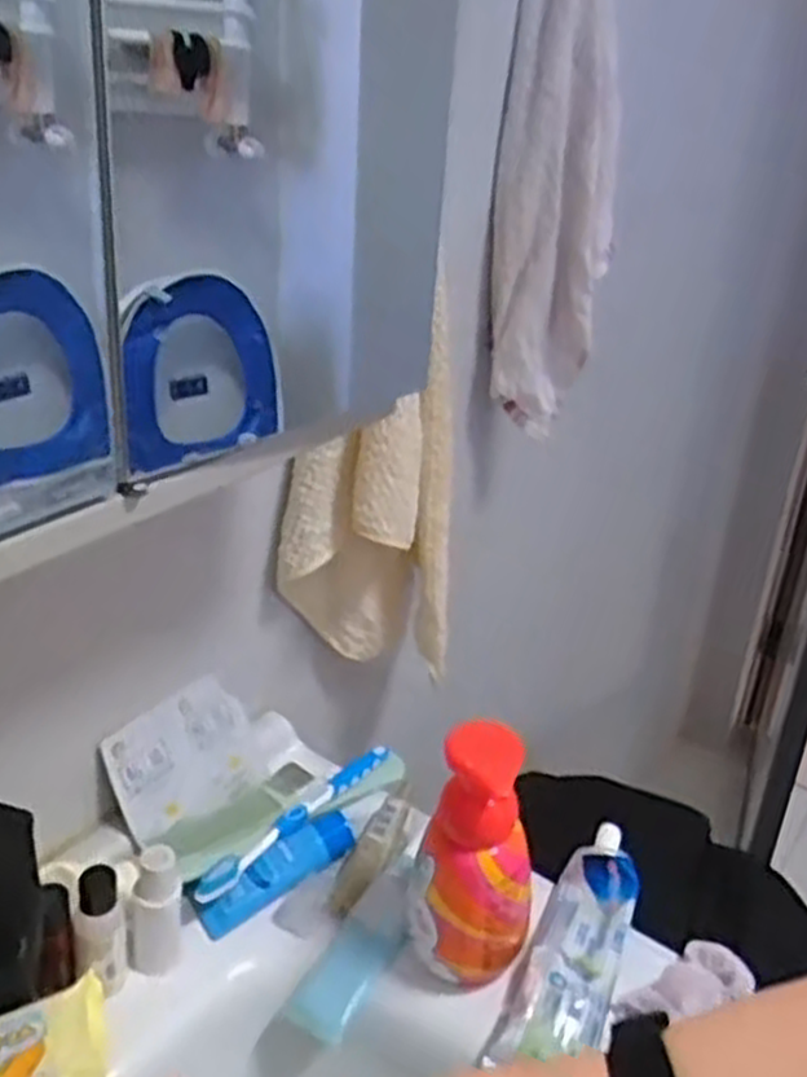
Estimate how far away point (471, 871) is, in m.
0.549
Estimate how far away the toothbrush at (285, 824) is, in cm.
67.5
